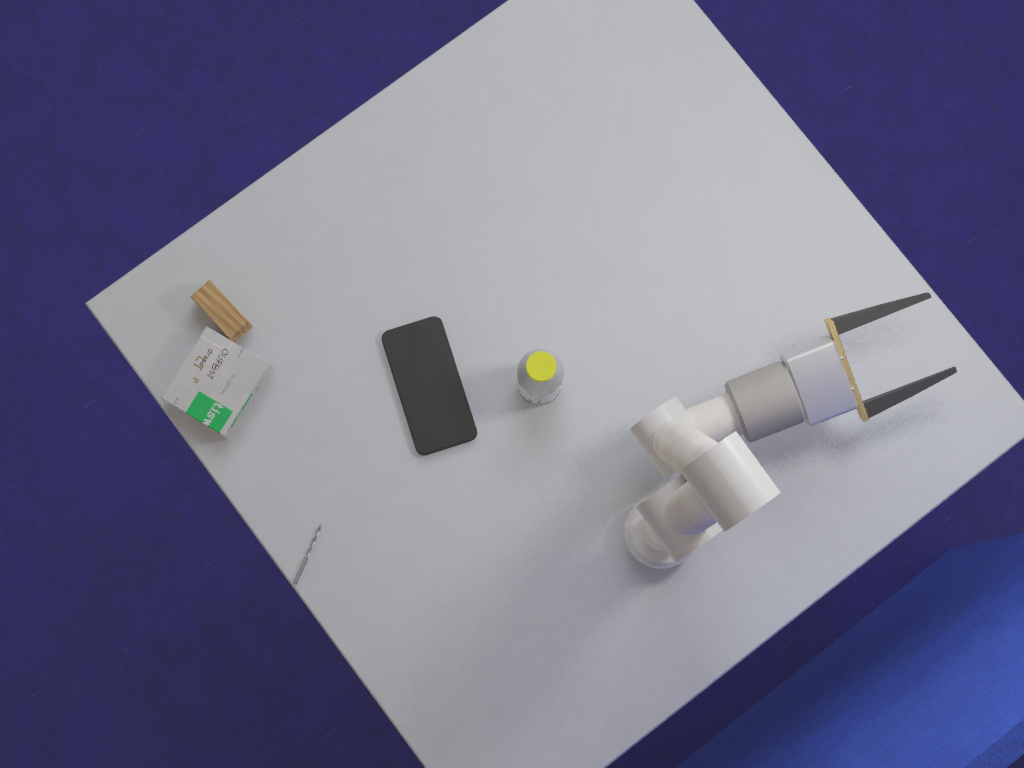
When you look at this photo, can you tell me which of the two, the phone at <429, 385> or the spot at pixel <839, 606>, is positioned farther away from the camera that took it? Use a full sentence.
Depth comparison of the phone at <429, 385> and the spot at pixel <839, 606>: the farther is the spot at pixel <839, 606>.

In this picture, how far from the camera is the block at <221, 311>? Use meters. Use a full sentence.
From the look of it, the block at <221, 311> is 1.65 m from the camera.

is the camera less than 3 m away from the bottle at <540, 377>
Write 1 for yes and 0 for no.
1

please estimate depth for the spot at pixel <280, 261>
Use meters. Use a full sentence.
The spot at pixel <280, 261> lies at roughly 1.69 m from the camera.

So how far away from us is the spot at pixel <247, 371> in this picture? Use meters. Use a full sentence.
In camera coordinates, the spot at pixel <247, 371> has a depth of 1.64 m.

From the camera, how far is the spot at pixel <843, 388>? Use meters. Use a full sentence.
The camera depth at the spot at pixel <843, 388> is 1.55 m.

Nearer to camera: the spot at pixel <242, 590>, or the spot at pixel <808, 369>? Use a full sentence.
Depth-wise, of the spot at pixel <242, 590> and the spot at pixel <808, 369>, the nearer is the spot at pixel <808, 369>.

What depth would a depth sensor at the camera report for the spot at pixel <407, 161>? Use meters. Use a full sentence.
In this image, the depth of the spot at pixel <407, 161> is roughly 1.71 m.

